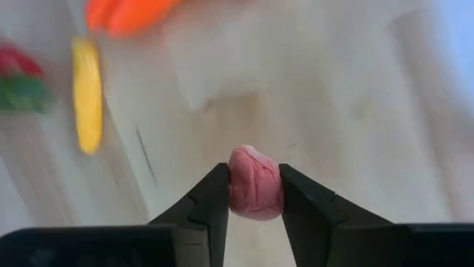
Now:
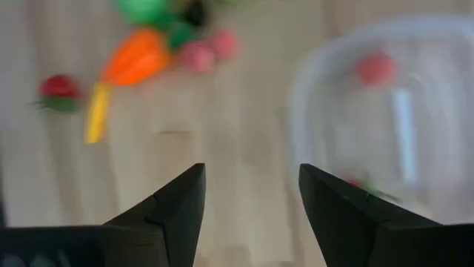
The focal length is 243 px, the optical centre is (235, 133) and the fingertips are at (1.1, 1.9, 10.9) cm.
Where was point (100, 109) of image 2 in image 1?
[90, 85]
